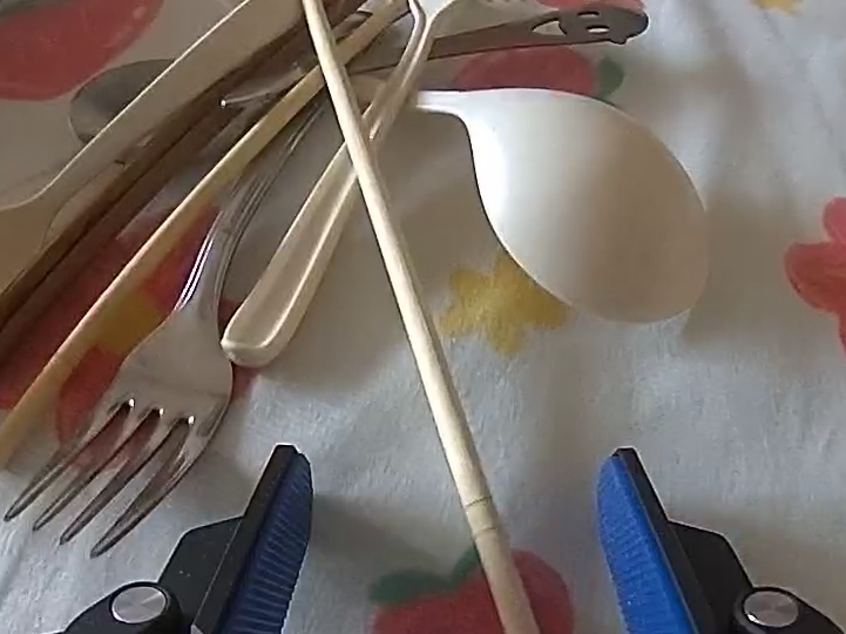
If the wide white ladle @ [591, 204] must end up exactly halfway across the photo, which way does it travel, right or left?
Left.

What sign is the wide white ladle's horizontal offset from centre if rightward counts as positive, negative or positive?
Positive.

